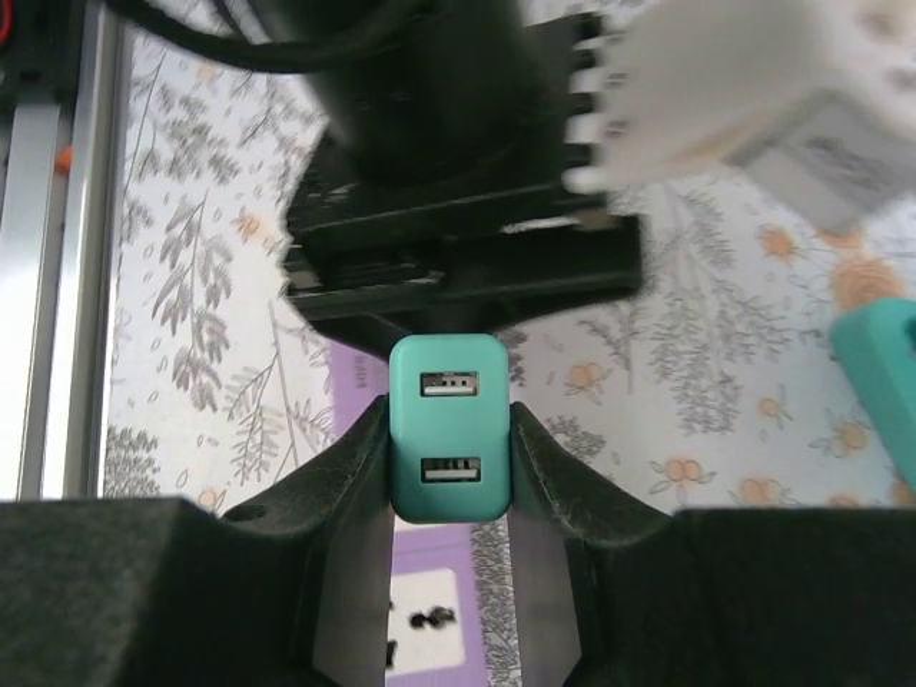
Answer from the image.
How much jaw opening does the teal plug at (450, 378) require? [mm] Reply in plain English.
=> For the teal plug at (450, 378), the width is 25 mm.
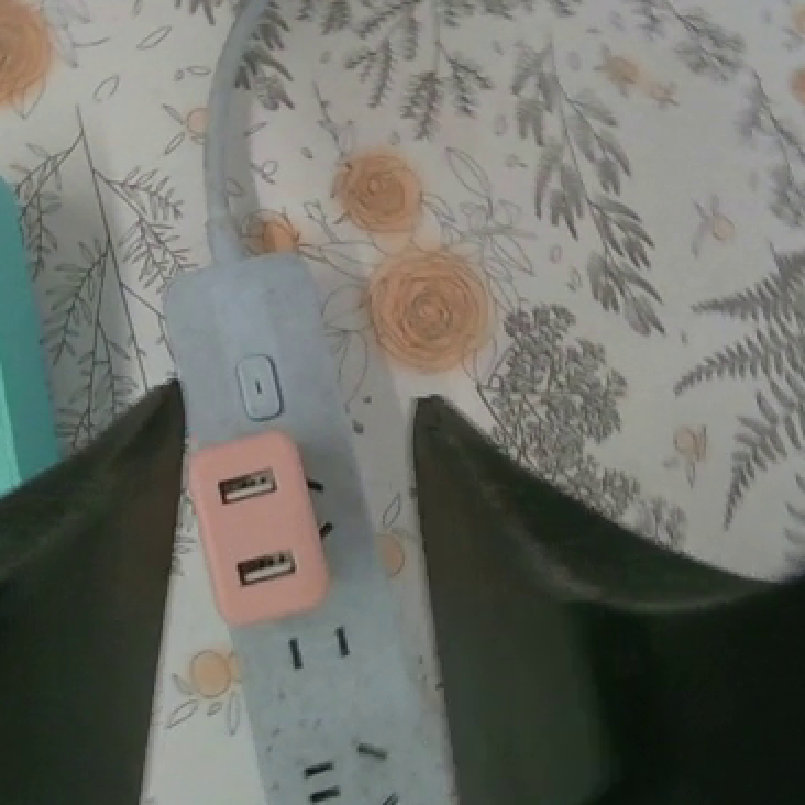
How much jaw opening does the plug at (262, 544) require? [mm] Reply in plain English.
=> For the plug at (262, 544), the width is 25 mm.
